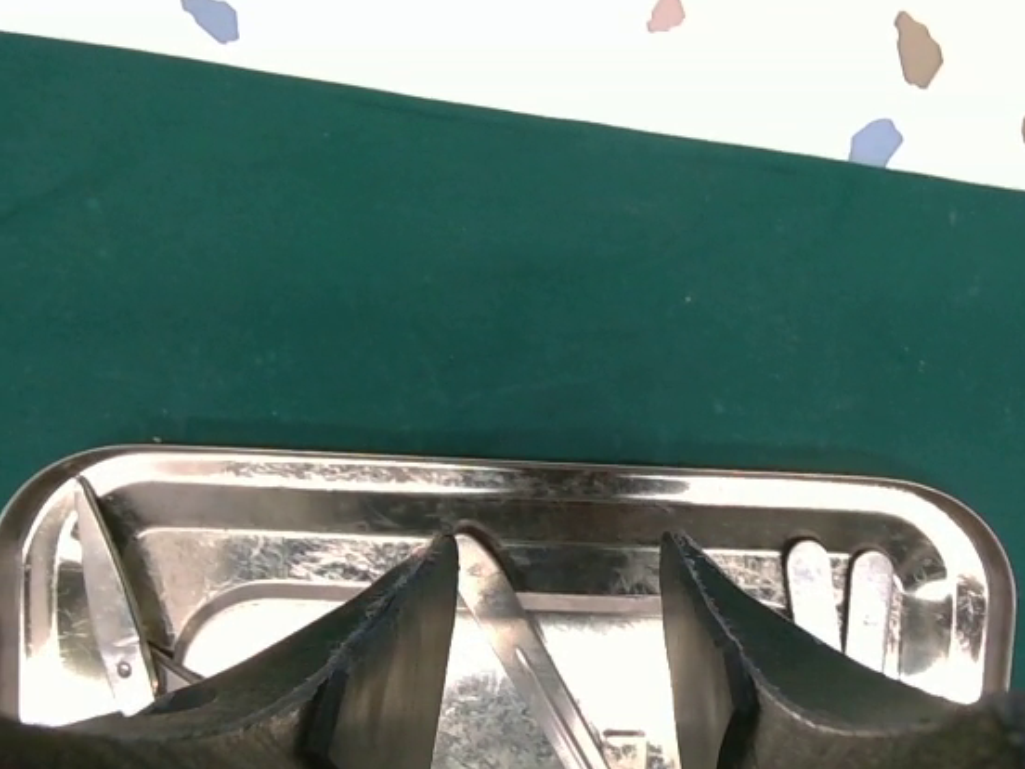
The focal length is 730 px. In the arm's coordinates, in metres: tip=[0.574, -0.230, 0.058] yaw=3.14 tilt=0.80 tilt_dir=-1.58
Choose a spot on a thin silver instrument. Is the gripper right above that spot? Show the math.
Thin silver instrument: at (487, 591)
Where the gripper would land: (564, 519)
Gap right in the image ≈ -0.019 m
Gap up in the image ≈ -0.018 m
Image right, in the arm's axes = (cos(yaw), sin(yaw)) = (cos(3.14), sin(3.14)) = (-1.000, 0.002)
Image up, in the arm's axes = (-sin(yaw), cos(yaw)) = (-0.002, -1.000)
Move = gap right * image right + gap up * image up = -0.019 * (-1.000, 0.002) + (-0.018) * (-0.002, -1.000) = (0.019, 0.018) m
New position = tip + move = (0.574, -0.230) + (0.019, 0.018) = (0.593, -0.212) m
Distance to move = sqrt(0.019^2 + 0.018^2) = 0.026 m
Lined up (within 0.02 m)? 0.026 >= 0.02, so no
